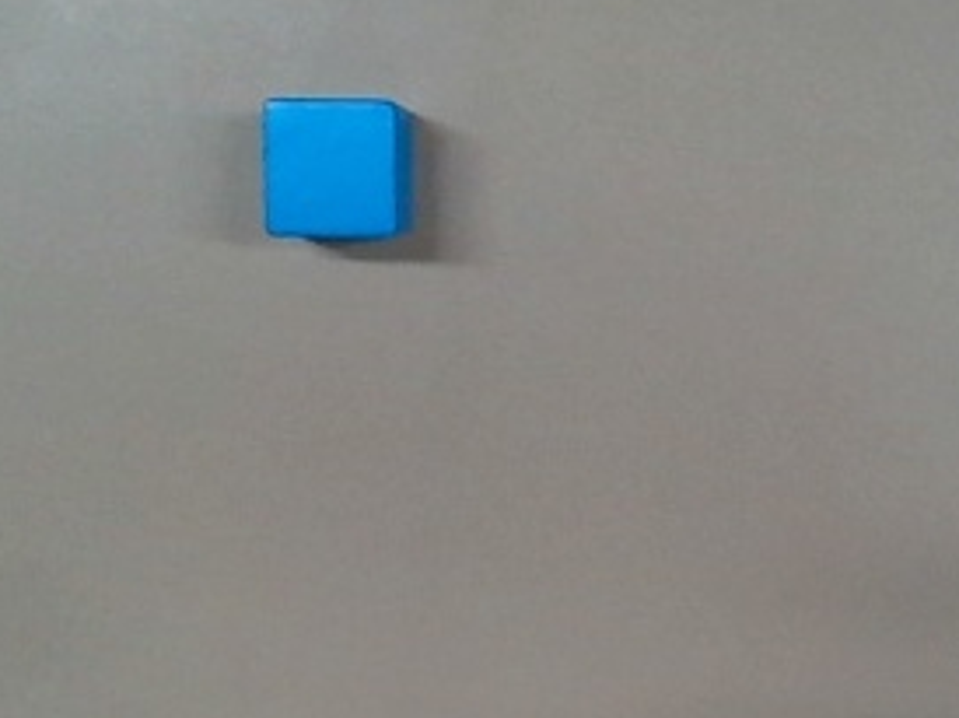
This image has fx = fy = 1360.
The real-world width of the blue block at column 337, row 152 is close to five centimetres.
